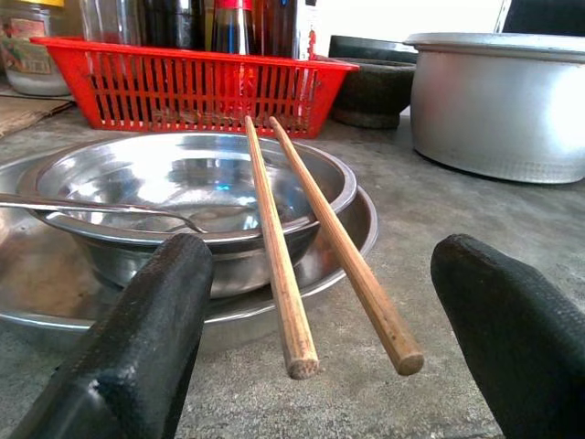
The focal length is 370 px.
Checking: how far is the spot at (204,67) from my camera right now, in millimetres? about 358 mm
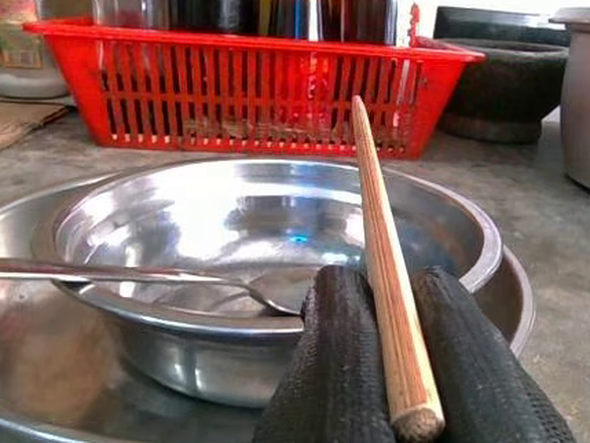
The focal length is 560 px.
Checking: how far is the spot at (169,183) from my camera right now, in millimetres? about 222 mm
